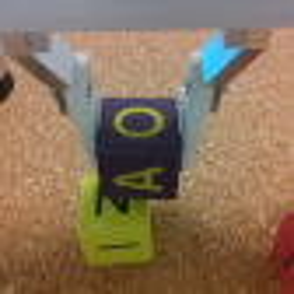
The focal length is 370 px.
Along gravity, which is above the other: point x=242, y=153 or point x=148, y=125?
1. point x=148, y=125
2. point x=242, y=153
1
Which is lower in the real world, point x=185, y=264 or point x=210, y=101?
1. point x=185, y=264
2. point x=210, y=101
1
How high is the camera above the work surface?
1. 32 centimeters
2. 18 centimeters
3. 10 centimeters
2
